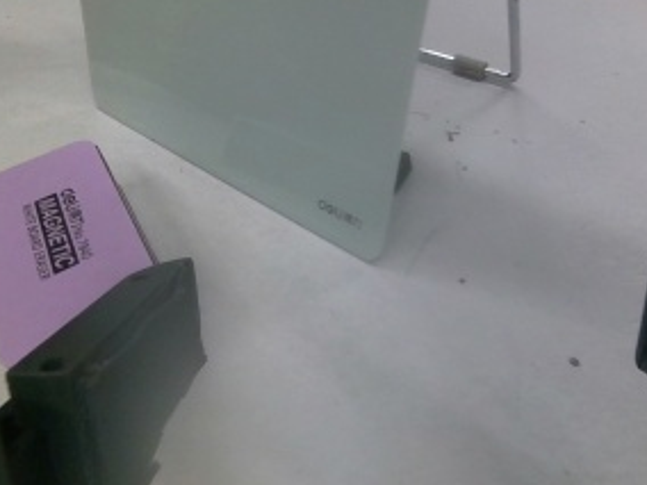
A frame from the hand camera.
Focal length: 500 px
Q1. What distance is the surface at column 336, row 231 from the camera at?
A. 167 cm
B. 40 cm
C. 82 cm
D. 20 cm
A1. D.

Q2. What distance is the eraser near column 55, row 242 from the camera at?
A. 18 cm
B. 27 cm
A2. A.

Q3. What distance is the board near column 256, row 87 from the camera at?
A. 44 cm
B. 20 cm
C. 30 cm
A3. B.

